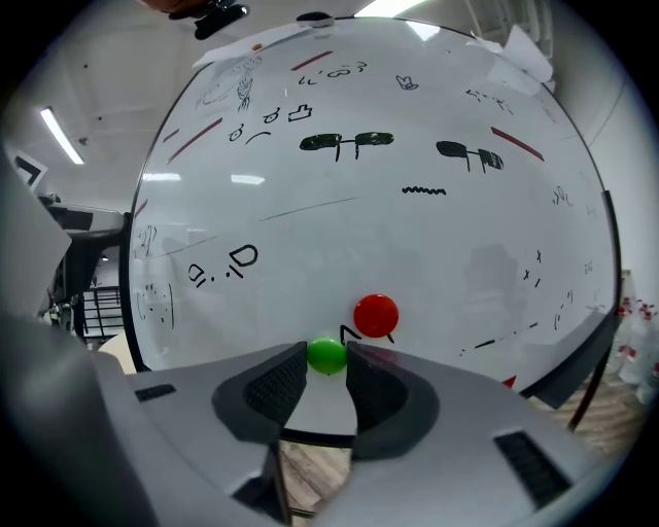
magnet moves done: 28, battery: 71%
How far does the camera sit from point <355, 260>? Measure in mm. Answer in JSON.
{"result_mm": 105}
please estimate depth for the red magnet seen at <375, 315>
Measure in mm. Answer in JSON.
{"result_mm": 97}
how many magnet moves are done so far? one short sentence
28 magnet moves are done so far.
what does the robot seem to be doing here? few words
Placing or removing whiteboard magnets
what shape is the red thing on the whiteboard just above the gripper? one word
Round
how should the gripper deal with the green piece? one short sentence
Keep a light, steady grip on it so it doesn't slip out of the jaws.
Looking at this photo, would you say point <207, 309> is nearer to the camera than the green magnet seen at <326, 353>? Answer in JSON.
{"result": false}
